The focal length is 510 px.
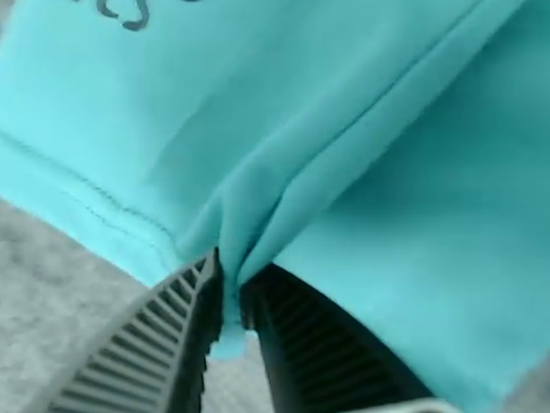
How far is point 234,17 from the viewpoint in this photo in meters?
0.13

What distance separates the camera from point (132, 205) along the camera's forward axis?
0.465 ft

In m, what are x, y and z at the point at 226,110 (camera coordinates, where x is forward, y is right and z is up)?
(0.133, -0.013, 0.025)

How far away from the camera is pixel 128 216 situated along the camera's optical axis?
14.2cm

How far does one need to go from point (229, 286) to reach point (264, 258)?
12 millimetres

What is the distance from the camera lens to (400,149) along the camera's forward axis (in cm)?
12.7

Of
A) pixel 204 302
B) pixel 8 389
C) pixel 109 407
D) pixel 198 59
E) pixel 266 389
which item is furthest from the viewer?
pixel 8 389

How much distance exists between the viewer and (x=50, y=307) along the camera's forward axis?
0.17 meters

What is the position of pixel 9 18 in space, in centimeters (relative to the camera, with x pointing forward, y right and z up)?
(14.7, -7.8, 5.5)

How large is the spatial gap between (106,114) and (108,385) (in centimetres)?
7.9

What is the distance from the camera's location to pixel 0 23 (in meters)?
0.15

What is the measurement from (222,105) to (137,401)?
0.08m

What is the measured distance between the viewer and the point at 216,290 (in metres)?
0.12

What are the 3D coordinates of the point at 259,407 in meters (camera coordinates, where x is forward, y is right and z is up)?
(0.163, -0.005, -0.063)

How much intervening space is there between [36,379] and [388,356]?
0.476 feet

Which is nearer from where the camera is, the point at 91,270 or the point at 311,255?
the point at 311,255

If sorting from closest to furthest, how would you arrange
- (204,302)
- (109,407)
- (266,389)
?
(109,407) → (204,302) → (266,389)

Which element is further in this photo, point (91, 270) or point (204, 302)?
point (91, 270)

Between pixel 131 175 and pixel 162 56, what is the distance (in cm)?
3.4

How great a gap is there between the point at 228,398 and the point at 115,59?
109 mm

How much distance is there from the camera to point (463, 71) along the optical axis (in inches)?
4.75

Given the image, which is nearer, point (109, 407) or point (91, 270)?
point (109, 407)

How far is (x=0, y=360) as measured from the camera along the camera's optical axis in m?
0.19
